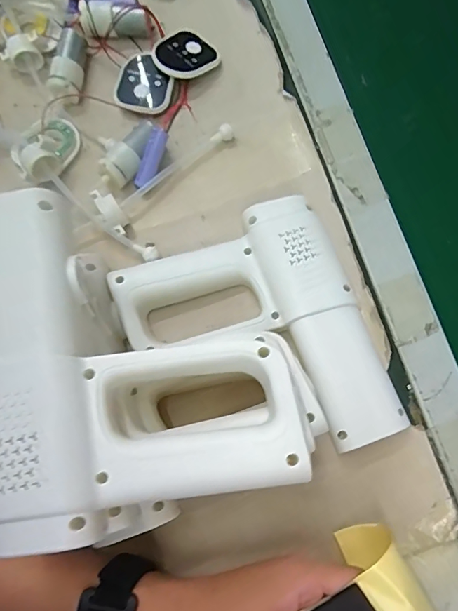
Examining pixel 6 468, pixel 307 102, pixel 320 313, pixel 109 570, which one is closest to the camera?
pixel 6 468

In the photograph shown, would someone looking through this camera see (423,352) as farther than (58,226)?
Yes

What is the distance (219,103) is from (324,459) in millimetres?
325

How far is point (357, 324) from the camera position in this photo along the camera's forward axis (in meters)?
0.332

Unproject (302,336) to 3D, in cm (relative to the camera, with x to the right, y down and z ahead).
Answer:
(5.8, 2.5, 33.5)

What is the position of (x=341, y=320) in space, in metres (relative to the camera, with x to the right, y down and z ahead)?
(0.087, 0.012, 0.331)

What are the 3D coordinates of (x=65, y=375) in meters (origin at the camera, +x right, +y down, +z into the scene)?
(-0.090, 0.040, 0.252)

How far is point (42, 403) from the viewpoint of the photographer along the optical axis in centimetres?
24.1

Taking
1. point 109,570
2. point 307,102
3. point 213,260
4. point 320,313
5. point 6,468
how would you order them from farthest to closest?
point 307,102 → point 213,260 → point 320,313 → point 109,570 → point 6,468

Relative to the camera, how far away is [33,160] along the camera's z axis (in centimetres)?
39.0

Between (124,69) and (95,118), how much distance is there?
5.0cm

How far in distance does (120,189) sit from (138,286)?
0.322ft

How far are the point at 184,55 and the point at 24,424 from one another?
13.70 inches

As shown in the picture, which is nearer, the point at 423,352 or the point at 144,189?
the point at 423,352

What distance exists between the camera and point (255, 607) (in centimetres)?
25.4

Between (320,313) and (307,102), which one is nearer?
(320,313)

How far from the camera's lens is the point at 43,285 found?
0.916ft

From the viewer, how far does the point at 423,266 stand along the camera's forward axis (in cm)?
36.4

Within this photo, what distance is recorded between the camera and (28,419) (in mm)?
236

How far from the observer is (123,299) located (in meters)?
0.361

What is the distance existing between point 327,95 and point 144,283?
23.7 cm

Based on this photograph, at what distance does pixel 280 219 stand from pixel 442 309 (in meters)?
0.154

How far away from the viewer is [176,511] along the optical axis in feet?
0.932
